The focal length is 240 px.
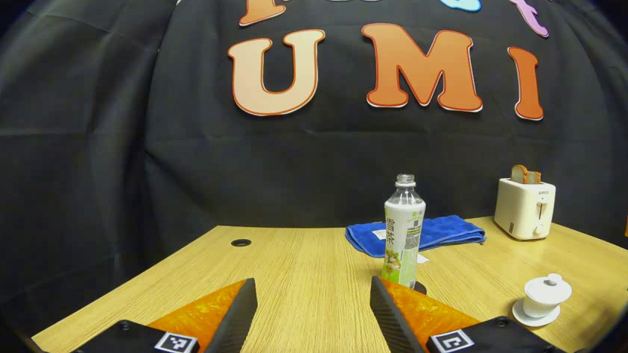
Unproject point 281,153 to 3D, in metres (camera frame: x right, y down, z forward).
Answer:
(-0.099, -0.078, 0.713)

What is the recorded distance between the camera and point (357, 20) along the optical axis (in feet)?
2.140

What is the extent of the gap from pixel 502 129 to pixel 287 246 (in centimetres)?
84.7

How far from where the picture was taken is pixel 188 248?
0.544 m

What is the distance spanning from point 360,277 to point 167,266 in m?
0.420

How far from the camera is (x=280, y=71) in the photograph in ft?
2.254

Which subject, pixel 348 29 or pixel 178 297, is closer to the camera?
pixel 178 297

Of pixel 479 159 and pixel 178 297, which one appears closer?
pixel 178 297

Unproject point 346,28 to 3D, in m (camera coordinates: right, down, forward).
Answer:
(0.111, -0.570, 0.659)

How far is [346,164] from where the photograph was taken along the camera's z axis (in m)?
0.710

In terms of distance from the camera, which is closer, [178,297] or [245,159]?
[178,297]

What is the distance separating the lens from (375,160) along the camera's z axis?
2.301 feet

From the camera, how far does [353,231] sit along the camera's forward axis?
66.5 centimetres

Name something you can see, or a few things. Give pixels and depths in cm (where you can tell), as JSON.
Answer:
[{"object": "lidded teacup", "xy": [546, 293]}, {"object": "wooden table", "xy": [311, 325], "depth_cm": 28.2}, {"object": "water bottle", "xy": [403, 231]}]

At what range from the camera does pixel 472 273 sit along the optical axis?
375 millimetres

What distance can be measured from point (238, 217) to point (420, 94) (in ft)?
2.400

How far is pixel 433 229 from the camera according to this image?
0.589m

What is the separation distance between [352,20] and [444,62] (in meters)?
0.352
